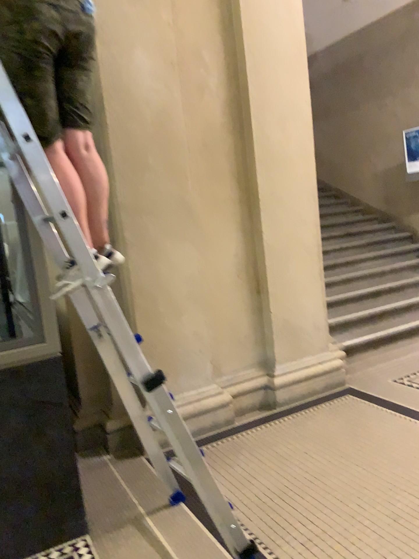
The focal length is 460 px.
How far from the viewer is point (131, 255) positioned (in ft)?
9.97

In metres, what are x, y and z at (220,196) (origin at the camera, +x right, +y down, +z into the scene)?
(0.07, -0.60, 3.44)

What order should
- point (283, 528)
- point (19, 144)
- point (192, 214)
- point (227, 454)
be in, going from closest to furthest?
point (19, 144) → point (283, 528) → point (227, 454) → point (192, 214)

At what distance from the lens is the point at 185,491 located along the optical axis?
8.28 feet

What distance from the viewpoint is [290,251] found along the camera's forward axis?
12.0ft

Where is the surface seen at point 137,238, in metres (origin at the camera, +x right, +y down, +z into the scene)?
(-0.48, -0.26, 3.05)

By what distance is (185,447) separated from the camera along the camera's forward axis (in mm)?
1888

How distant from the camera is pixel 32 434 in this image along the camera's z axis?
2.19 m

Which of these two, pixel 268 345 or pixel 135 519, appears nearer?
pixel 135 519

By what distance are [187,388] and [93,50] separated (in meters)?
2.24

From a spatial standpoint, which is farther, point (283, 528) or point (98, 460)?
point (98, 460)

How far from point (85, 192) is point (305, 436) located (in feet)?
7.04

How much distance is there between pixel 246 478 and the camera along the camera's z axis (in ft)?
8.60

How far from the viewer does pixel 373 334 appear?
479 cm

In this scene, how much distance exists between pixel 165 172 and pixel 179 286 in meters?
0.78

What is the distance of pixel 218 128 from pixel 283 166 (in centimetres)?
58

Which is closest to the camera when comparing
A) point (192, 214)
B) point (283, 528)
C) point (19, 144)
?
point (19, 144)

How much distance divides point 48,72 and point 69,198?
43 centimetres

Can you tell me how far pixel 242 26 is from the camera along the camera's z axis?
334 centimetres

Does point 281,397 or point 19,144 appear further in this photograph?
point 281,397

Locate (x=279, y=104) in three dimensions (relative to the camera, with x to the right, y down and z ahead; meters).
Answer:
(0.52, -1.31, 3.51)

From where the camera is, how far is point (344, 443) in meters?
2.90

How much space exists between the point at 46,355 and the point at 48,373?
0.28 ft
